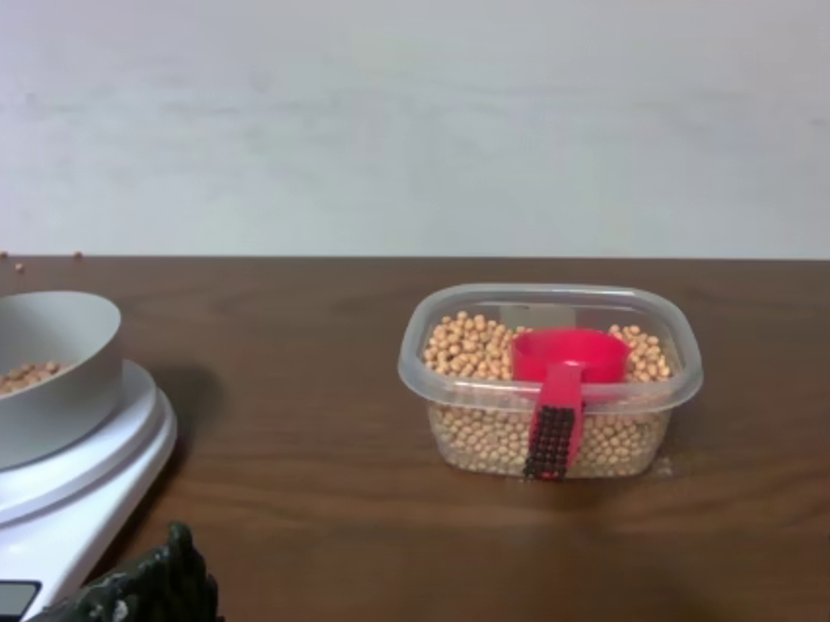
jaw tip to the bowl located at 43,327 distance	15 inches
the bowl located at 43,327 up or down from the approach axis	down
